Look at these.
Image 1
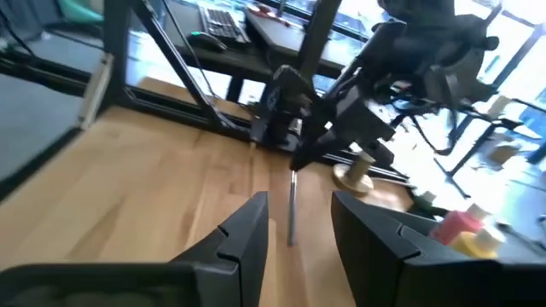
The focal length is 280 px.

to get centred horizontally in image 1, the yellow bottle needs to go left.
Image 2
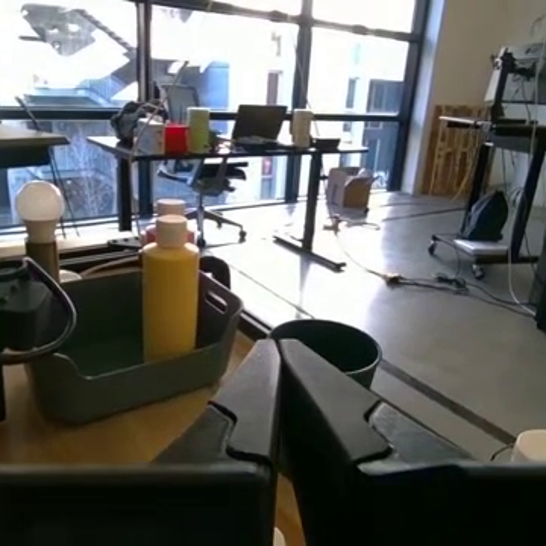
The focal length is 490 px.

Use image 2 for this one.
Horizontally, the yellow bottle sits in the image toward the left.
